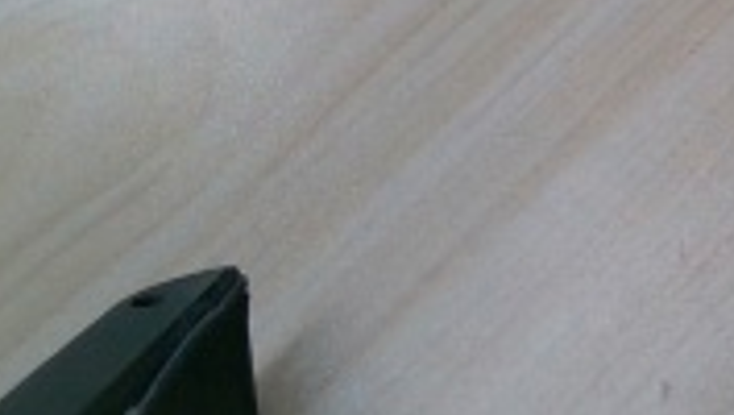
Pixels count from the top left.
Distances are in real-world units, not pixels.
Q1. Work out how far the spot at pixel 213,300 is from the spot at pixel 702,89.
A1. Straight line: 3.8in.

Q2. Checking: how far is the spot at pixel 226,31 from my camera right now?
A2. Roughly 6.7in from the viewpoint.

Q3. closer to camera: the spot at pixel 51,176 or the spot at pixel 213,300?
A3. The spot at pixel 213,300, I think.

